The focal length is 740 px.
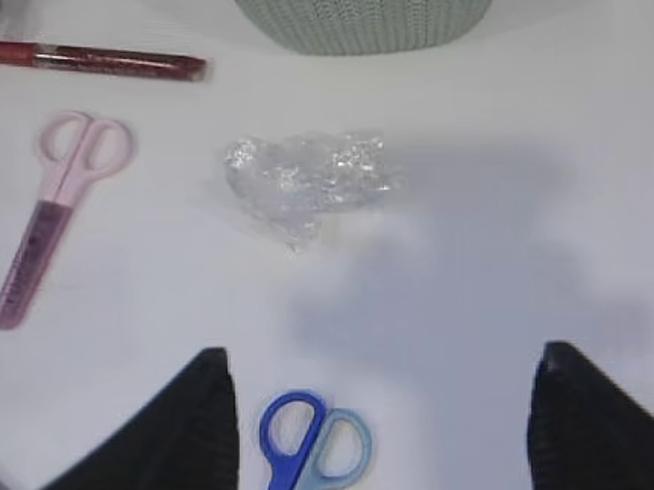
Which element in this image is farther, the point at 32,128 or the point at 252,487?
the point at 32,128

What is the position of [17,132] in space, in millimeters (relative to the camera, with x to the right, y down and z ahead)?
(-173, -64, 435)

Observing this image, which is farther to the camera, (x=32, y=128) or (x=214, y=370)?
(x=32, y=128)

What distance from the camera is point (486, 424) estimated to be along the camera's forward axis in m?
0.343

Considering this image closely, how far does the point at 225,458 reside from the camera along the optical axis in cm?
11.2

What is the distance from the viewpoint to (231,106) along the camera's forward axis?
0.419 meters

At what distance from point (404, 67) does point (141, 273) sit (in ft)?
0.588

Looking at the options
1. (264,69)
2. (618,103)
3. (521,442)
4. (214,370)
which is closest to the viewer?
(214,370)

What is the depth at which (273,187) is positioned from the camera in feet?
1.293

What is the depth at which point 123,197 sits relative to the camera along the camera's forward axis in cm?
41.1

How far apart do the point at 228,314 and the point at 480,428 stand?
0.441 ft

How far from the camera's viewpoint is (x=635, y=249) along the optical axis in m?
0.356

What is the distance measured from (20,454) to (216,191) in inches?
6.15

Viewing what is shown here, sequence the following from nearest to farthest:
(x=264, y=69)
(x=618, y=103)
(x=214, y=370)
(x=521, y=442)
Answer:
1. (x=214, y=370)
2. (x=521, y=442)
3. (x=618, y=103)
4. (x=264, y=69)

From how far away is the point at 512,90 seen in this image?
0.394m

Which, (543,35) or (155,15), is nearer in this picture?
(543,35)

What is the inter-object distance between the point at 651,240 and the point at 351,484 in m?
0.185

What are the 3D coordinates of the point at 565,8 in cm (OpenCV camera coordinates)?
(13.3, -13.3, 40.4)

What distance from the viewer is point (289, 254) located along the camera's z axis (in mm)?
385

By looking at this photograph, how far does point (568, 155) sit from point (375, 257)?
0.372 feet

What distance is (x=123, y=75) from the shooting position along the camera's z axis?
0.434 m

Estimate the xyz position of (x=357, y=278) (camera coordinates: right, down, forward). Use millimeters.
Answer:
(15, 17, 375)

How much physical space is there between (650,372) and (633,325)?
0.022 m
